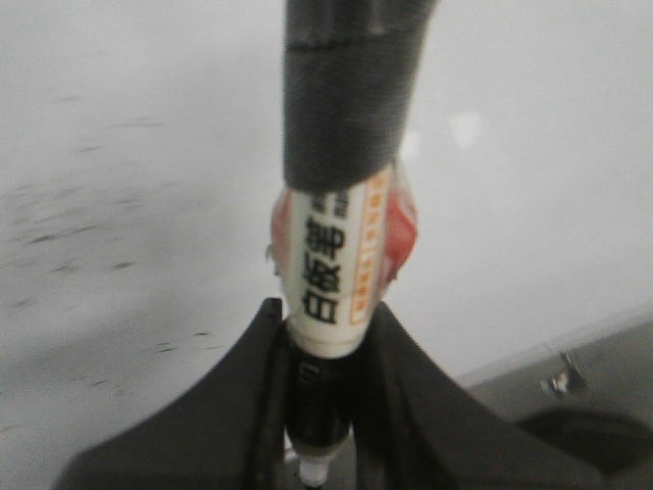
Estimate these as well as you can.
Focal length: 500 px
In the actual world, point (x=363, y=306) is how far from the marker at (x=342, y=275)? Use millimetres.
10 millimetres
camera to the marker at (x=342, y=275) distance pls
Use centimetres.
8.3 centimetres
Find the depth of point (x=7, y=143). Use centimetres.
16.4 centimetres
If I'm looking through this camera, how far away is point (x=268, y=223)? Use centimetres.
22.1 centimetres
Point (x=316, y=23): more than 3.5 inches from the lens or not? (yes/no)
no
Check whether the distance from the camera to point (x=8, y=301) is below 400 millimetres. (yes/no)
yes
